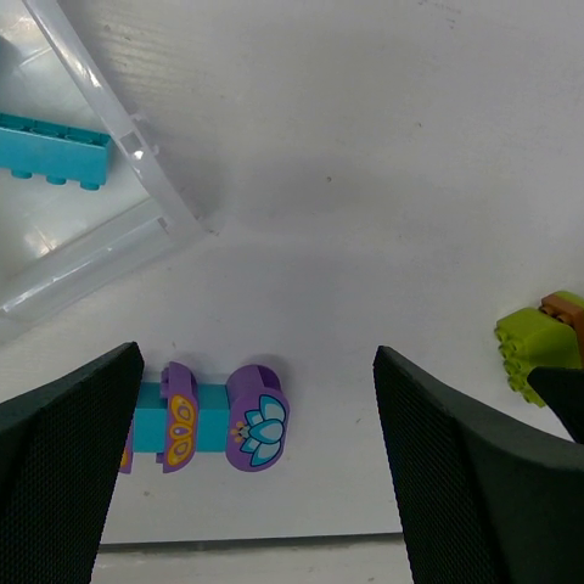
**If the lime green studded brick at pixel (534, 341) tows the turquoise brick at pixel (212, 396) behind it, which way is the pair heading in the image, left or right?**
right

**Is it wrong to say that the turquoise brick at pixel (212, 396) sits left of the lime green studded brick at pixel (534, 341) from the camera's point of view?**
no

